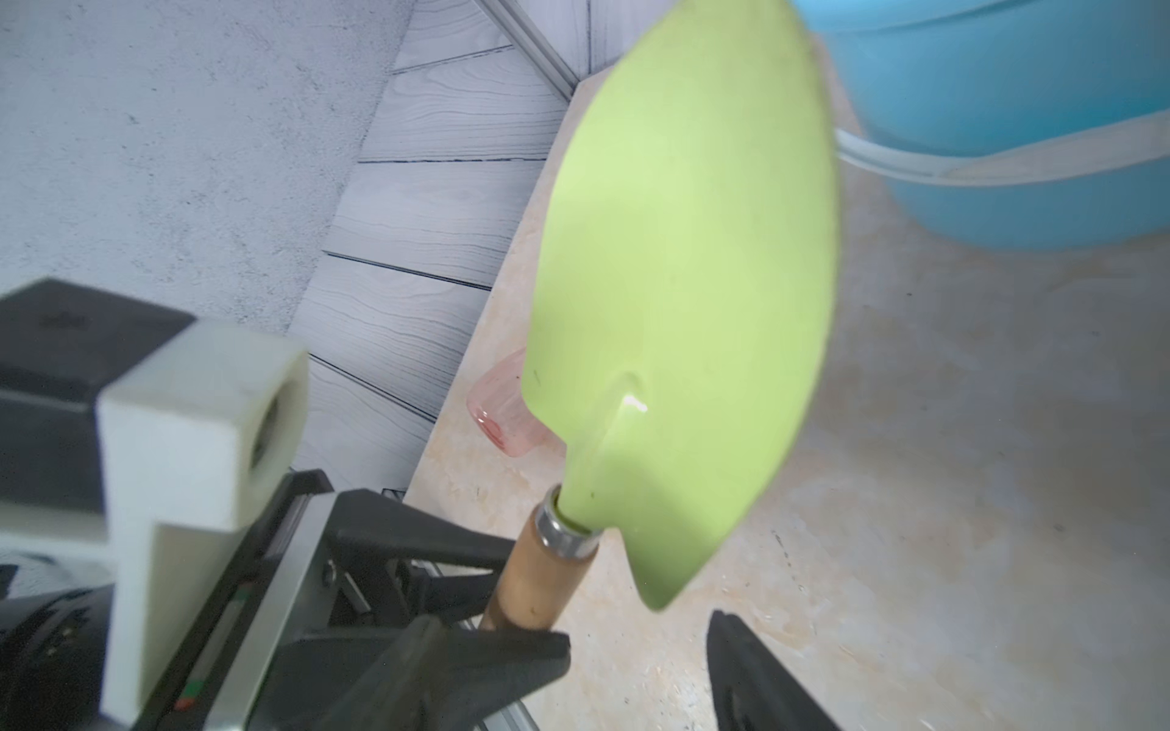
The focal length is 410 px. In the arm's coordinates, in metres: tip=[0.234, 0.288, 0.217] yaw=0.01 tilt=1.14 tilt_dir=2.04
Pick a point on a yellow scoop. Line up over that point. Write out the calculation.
Yellow scoop: pixel (688, 270)
Where the gripper would land: (834, 625)
Gap right in the image ≈ 0.053 m, ignoring height (the point only appears left of the landing spot because of the viewpoint)
Gap up in the image ≈ 0.043 m
Image right, in the arm's axes = (cos(yaw), sin(yaw)) = (cos(0.01), sin(0.01)) = (1.000, 0.010)
Image up, in the arm's axes = (-sin(yaw), cos(yaw)) = (-0.010, 1.000)
Move = gap right * image right + gap up * image up = 0.053 * (1.000, 0.010) + 0.043 * (-0.010, 1.000) = (0.053, 0.044) m
Target = tip + move = (0.234, 0.288) + (0.053, 0.044) = (0.287, 0.332) m
Length of the move = sqrt(0.053^2 + 0.044^2) = 0.069 m
Lined up before moving (within 0.02 m)? 0.069 >= 0.02, so no
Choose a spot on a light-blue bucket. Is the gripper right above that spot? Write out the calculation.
Light-blue bucket: pixel (1009, 100)
Where the gripper would land: (834, 625)
Gap right in the image ≈ 0.120 m
Gap up in the image ≈ 0.140 m
Image right, in the arm's axes = (cos(yaw), sin(yaw)) = (cos(0.01), sin(0.01)) = (1.000, 0.010)
Image up, in the arm's axes = (-sin(yaw), cos(yaw)) = (-0.010, 1.000)
Move = gap right * image right + gap up * image up = 0.120 * (1.000, 0.010) + 0.140 * (-0.010, 1.000) = (0.119, 0.141) m
Target = tip + move = (0.234, 0.288) + (0.119, 0.141) = (0.353, 0.429) m
Length of the move = sqrt(0.119^2 + 0.141^2) = 0.185 m
Lined up (within 0.02 m)? 0.185 >= 0.02, so no
